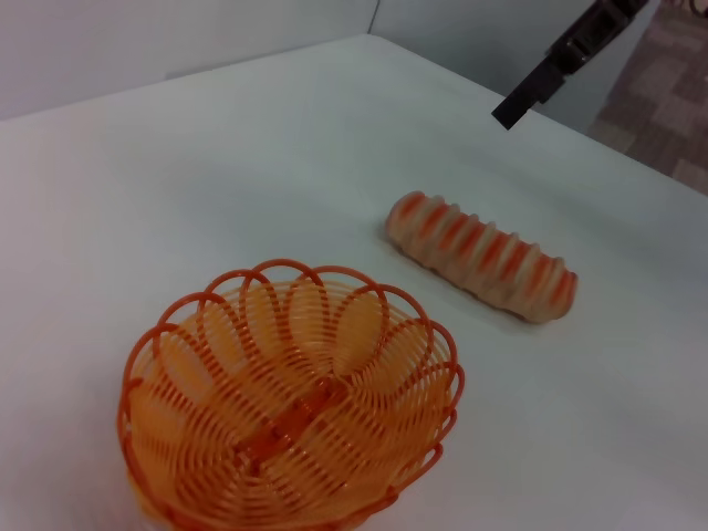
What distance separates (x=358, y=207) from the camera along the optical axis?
0.52 metres

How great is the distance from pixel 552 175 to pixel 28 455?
0.55m

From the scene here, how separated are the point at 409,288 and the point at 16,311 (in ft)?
0.77

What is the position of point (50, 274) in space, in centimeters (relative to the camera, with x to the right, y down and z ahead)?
(-15.9, 0.3, 36.5)

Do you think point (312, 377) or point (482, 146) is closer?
point (312, 377)

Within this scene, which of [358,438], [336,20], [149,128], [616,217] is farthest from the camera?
[336,20]

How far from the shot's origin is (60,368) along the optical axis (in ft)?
1.04

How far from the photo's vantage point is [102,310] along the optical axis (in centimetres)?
35.5

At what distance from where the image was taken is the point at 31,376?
0.31 m

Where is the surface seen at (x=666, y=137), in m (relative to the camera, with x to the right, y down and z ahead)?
(1.165, -0.479, 2.482)

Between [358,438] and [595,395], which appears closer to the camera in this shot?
[358,438]

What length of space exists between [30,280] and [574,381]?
0.32 m

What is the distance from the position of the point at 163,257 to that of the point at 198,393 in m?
0.13

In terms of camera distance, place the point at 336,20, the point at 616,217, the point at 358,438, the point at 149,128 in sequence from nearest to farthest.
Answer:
1. the point at 358,438
2. the point at 149,128
3. the point at 616,217
4. the point at 336,20

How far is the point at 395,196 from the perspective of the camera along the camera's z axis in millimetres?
548

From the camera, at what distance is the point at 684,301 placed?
0.54 meters

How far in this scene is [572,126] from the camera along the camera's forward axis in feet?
3.30

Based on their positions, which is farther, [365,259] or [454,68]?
[454,68]

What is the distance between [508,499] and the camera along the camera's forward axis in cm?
33.1

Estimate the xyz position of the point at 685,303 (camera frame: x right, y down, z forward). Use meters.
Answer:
(0.268, 0.028, 0.538)

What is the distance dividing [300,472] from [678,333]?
341mm

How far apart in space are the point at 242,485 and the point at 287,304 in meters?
0.10

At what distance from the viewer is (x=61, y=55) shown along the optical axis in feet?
1.58
